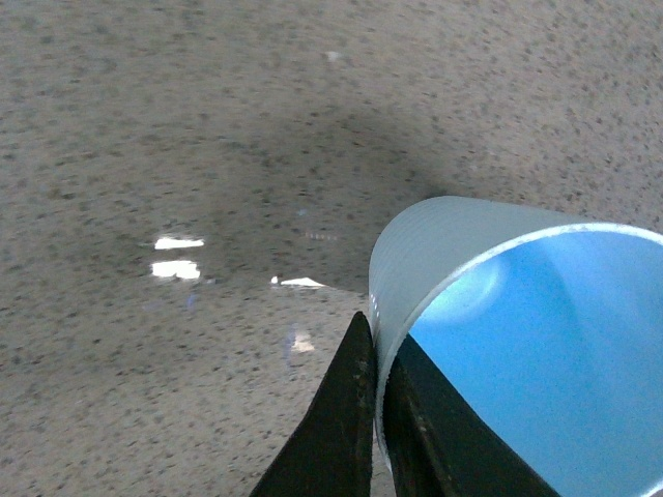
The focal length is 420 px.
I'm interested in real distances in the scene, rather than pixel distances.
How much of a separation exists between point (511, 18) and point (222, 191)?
0.14 metres

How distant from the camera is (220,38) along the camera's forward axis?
5.94 inches

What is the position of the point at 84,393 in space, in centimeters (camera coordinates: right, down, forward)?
(-9.9, 5.6, 16.5)

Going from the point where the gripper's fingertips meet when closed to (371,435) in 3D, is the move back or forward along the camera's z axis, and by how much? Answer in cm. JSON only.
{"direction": "back", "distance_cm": 3.5}

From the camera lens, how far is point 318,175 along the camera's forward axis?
0.17m

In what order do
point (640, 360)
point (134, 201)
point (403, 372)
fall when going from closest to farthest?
point (403, 372) < point (640, 360) < point (134, 201)

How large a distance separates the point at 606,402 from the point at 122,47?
19.0 centimetres

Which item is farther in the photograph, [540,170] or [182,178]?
[540,170]

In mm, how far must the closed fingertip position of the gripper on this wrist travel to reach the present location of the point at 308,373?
94

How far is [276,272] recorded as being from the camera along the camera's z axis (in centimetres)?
17.3

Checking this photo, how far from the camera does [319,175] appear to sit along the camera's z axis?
16.8 centimetres

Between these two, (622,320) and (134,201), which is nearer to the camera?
(622,320)

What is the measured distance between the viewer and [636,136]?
0.20 metres

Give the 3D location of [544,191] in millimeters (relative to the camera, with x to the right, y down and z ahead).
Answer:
(101, -30, 194)

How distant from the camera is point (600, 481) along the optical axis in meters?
0.10

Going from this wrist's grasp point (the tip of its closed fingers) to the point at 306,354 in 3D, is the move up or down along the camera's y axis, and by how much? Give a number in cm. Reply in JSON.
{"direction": "down", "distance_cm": 2.6}

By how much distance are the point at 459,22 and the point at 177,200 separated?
5.33 inches

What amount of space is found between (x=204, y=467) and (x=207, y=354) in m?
0.05

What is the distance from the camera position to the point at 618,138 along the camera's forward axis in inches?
7.79

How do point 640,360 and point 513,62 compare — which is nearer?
point 640,360

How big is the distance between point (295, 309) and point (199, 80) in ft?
0.32

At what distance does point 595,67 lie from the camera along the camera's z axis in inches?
7.40

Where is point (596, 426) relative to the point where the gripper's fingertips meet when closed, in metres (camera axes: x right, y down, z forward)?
(0.061, 0.028, 0.009)

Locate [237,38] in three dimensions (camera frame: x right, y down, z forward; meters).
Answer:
(-0.034, -0.080, 0.152)

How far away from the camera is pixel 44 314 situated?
6.11 inches

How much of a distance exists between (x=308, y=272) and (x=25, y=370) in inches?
4.55

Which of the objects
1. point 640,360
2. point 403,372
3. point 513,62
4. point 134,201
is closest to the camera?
point 403,372
